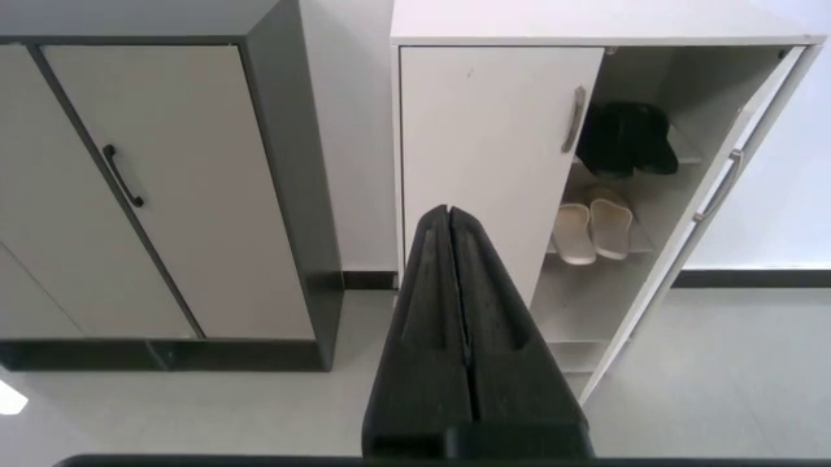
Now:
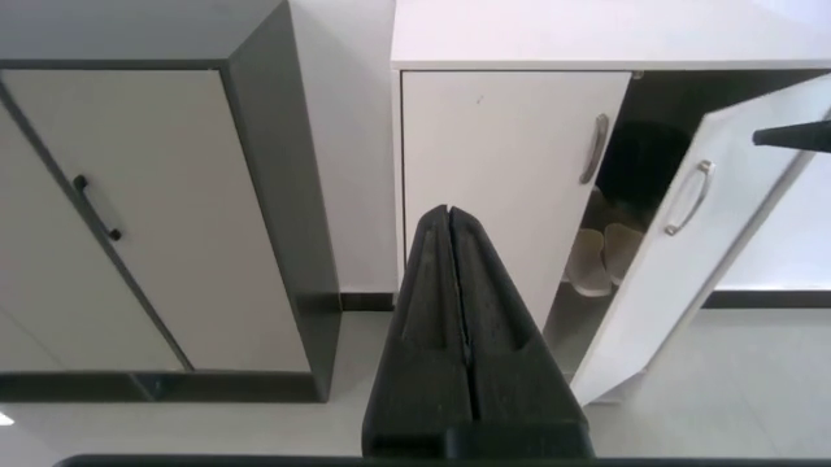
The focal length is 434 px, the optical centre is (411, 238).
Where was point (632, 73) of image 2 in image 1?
[606, 48]
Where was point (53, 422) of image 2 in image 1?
[74, 389]
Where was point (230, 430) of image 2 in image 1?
[239, 396]
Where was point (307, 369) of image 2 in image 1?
[312, 337]
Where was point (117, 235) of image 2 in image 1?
[140, 202]
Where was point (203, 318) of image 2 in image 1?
[216, 285]
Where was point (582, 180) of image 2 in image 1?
[563, 149]
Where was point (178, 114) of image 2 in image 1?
[200, 87]
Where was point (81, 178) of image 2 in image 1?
[110, 147]
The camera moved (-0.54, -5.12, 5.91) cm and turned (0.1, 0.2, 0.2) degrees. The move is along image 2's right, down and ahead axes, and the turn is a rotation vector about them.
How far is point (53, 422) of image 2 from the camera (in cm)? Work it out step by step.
Same point in image 1: (74, 389)
Lens distortion: small
Without the rotation = (74, 389) rotated by (-0.1, -0.2, -0.2) degrees = (72, 391)
Parallax in y = 391 − 422 = -31 px
Pixels from centre = 391 − 238 = 153 px
Depth = (focal length × move down − pixels from centre × move ahead) / parallax = (434 × (-5.12) − 153 × 5.91) / (-31) = (-2222.08 − 904.23) / (-31) = -3126.31 / (-31) = 100.8 cm
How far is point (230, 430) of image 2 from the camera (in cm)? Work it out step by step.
Same point in image 1: (239, 396)
Lens distortion: small
Without the rotation = (239, 396) rotated by (-0.1, -0.2, -0.2) degrees = (238, 398)
Parallax in y = 398 − 430 = -32 px
Pixels from centre = 398 − 238 = 160 px
Depth = (focal length × move down − pixels from centre × move ahead) / parallax = (434 × (-5.12) − 160 × 5.91) / (-32) = (-2222.08 − 945.6) / (-32) = -3167.68 / (-32) = 99.0 cm
